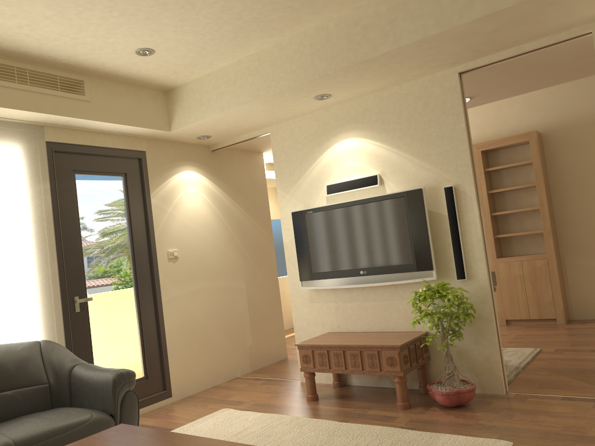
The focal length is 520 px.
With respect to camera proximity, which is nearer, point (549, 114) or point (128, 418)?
point (128, 418)

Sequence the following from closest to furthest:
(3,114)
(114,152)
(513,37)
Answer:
(513,37) < (3,114) < (114,152)

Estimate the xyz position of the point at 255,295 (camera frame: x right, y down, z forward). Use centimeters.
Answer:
(-49, 86, 612)

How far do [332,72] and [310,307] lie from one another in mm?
2270

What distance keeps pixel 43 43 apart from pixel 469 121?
18.3 ft

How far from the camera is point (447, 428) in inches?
135

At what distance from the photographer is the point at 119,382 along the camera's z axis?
11.2 feet

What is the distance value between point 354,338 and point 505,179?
384 cm

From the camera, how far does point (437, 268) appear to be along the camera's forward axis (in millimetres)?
4256

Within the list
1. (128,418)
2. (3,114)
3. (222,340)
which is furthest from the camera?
(222,340)

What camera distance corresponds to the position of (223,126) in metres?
5.05

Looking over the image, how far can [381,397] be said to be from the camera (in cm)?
429

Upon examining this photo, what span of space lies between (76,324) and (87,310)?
156mm

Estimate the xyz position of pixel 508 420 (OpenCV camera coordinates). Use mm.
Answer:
(1405, 1316, 3437)

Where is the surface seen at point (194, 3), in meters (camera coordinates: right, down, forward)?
(-0.68, -1.45, 3.41)

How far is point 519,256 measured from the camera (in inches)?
264

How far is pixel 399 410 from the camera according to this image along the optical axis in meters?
3.90

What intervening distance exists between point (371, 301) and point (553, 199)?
11.5ft

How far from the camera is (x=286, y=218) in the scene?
5.18 meters

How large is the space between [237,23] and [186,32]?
1.27 ft

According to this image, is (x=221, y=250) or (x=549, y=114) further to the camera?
(x=549, y=114)

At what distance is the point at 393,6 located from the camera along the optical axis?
11.7 ft

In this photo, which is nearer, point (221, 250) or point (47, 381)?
point (47, 381)
